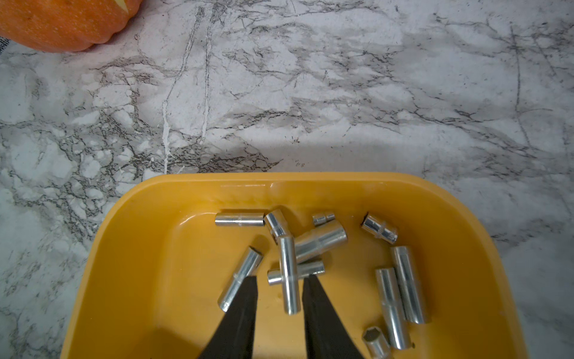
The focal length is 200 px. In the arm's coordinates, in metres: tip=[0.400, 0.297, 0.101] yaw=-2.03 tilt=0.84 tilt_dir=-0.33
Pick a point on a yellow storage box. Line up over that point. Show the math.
Yellow storage box: pixel (311, 182)
Where the gripper would land: (293, 277)
Offset right in the picture: about 0.017 m
Offset up in the picture: about 0.056 m
Picture right, in the arm's axes = (cos(yaw), sin(yaw)) = (cos(-2.03), sin(-2.03)) = (-0.443, -0.896)
Picture up, in the arm's axes = (-sin(yaw), cos(yaw)) = (0.896, -0.443)
Move = offset right * picture right + offset up * picture up = 0.017 * (-0.443, -0.896) + 0.056 * (0.896, -0.443) = (0.043, -0.040) m
Target = tip + move = (0.400, 0.297) + (0.043, -0.040) = (0.443, 0.257) m
Length of the move = sqrt(0.043^2 + (-0.040)^2) = 0.059 m
Lined up already (within 0.02 m)? 0.059 >= 0.02, so no
